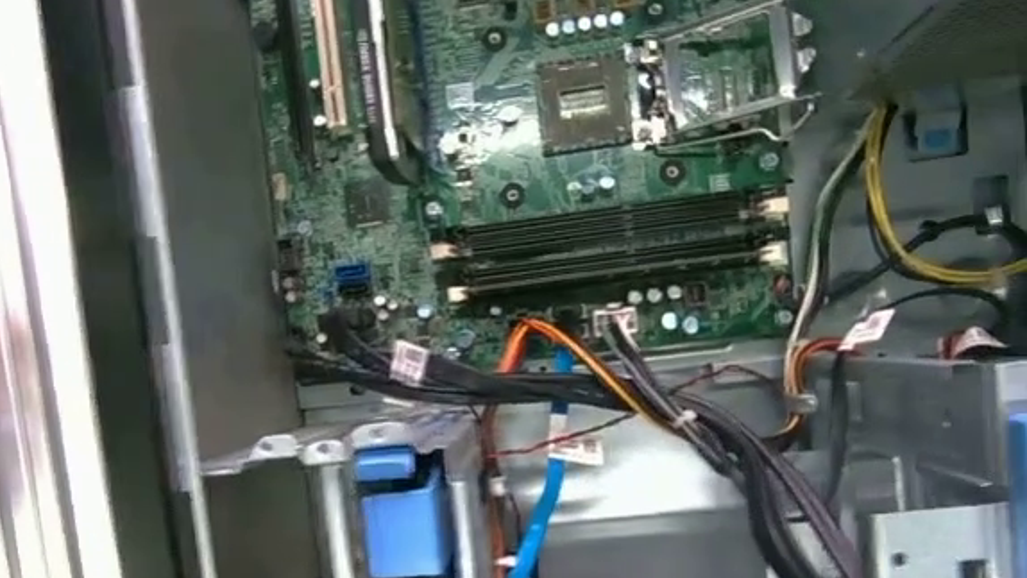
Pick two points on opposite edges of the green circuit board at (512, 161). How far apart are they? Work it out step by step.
Real size ≈ 24.7 cm
Endpoints: (269, 161), (786, 161)
Size in the image = 786 - 269 = 517 px
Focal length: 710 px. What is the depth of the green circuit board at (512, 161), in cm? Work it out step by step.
Depth = focal length * real size / size in the image = 710 * 24.7 / 517 = 33.9 cm
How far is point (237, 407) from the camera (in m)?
0.279
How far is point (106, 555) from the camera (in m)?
0.406
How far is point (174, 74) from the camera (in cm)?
24.6
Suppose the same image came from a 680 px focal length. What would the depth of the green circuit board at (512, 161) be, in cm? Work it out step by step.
Depth = focal length * real size / size in the image = 680 * 24.7 / 517 = 32.5 cm
